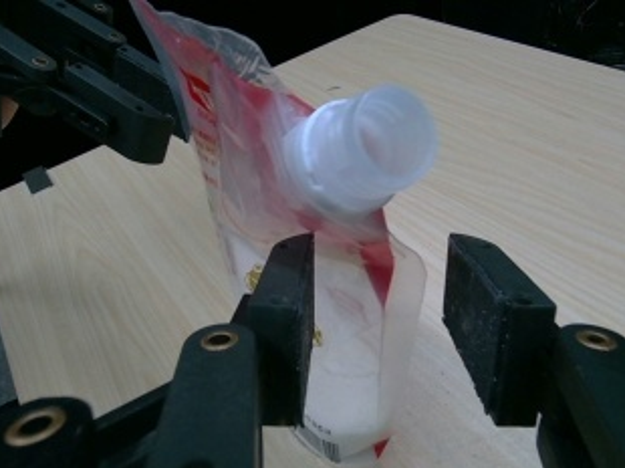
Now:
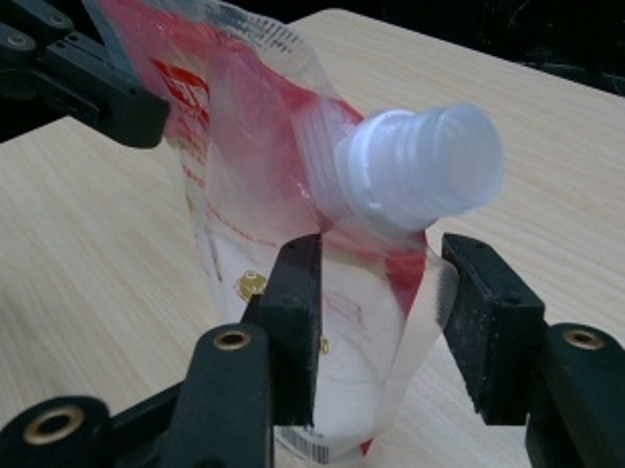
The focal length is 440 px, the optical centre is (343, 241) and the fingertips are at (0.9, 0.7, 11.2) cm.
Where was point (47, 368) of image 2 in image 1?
[136, 358]
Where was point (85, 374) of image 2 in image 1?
[169, 361]
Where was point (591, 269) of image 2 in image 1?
out of view
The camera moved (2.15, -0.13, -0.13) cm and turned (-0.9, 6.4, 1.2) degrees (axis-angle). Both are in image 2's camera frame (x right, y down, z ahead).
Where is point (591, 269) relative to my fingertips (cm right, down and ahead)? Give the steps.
Same point in image 1: out of view, so can't triangulate
Depth ~ 29.5 cm
Right of the camera ~ 16.8 cm
Down from the camera ~ 1.9 cm
Offset = (right, down, depth) - fingertips = (16.8, 1.9, 29.5) - (0.9, 0.7, 11.2) = (15.9, 1.2, 18.3) cm
Between the fingers? no
